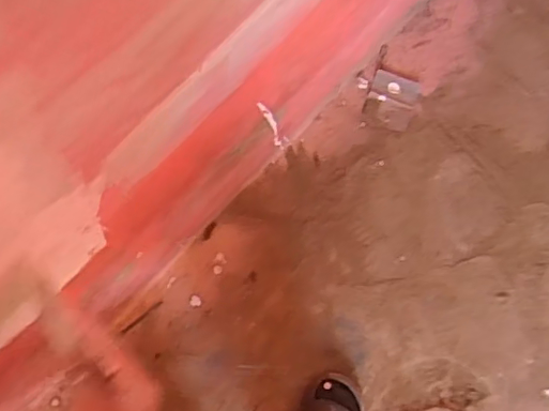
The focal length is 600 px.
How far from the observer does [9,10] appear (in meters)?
0.234

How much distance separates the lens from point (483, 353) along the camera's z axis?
3.890 ft

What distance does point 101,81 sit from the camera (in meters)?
0.347

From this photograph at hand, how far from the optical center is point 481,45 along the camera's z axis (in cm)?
128.4

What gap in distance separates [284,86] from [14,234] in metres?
0.464

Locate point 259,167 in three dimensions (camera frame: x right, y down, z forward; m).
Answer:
(-0.029, -0.075, 1.183)

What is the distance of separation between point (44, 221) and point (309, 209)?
81.4 centimetres

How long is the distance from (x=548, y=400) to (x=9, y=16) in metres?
1.268

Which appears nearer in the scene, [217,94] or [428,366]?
[217,94]

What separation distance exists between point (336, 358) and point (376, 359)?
0.078 m

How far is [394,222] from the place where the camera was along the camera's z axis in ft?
4.002

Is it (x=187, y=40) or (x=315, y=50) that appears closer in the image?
(x=187, y=40)

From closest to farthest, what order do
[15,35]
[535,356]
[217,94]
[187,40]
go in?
[15,35] < [187,40] < [217,94] < [535,356]

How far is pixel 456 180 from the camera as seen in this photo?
1212 millimetres

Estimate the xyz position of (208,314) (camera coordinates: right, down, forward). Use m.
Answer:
(-0.132, 0.216, 1.190)

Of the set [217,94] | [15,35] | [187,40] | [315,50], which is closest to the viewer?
[15,35]

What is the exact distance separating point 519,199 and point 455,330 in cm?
29.8

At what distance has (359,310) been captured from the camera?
47.53 inches

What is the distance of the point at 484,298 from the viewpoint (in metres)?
1.194

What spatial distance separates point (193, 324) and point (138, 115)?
811 millimetres

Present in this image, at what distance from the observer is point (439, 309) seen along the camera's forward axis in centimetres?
119.3

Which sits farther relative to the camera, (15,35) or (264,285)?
(264,285)

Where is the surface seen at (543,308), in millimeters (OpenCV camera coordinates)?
(554, 213, 1234)
